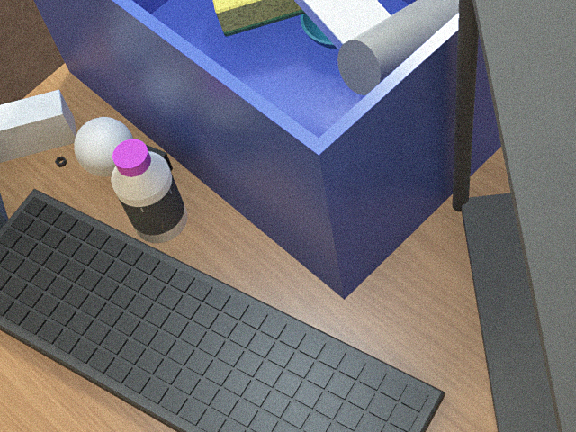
Q: How far off is the keyboard seen at column 176, row 334 from whoever took this picture? Report lengths in cm. Format: JSON
A: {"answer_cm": 81.5}
Q: Given 40cm, is pixel column 266, row 193 nearer the camera than that? Format: JSON
A: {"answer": false}
Q: How far is the bottle seen at column 148, row 193 from me, looking through this camera? Report lengths in cm. Format: JSON
A: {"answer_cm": 82.0}
Q: Which is farther out, pixel column 527, row 401 or the ball seen at column 100, row 144? Format: JSON
A: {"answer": "ball seen at column 100, row 144"}
Q: How far away does pixel column 144, row 156 sit from the point where this was shot? Report lengths in cm. Format: JSON
A: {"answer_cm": 80.4}
Q: What's the camera depth reading for pixel column 383, row 2? Report lengths in cm. Format: JSON
A: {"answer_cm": 100.0}
Q: How far back from the lens is pixel column 129, row 404? Report lengths in cm. Format: JSON
A: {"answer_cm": 80.6}
